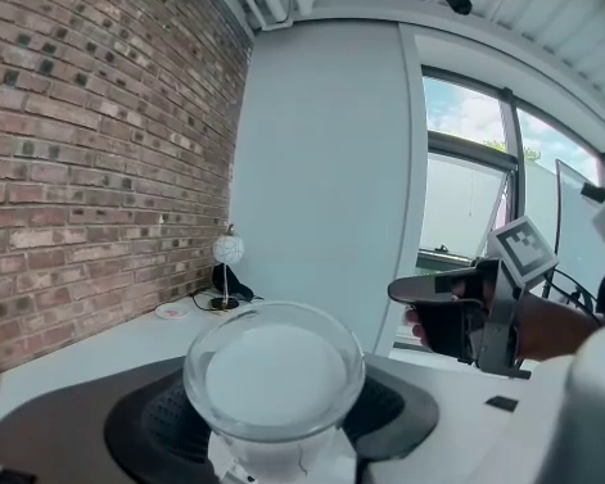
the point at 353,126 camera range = 106 cm.
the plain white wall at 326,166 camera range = 109 cm.
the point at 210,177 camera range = 97 cm.
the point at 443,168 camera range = 151 cm.
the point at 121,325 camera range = 49 cm.
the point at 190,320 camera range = 67 cm.
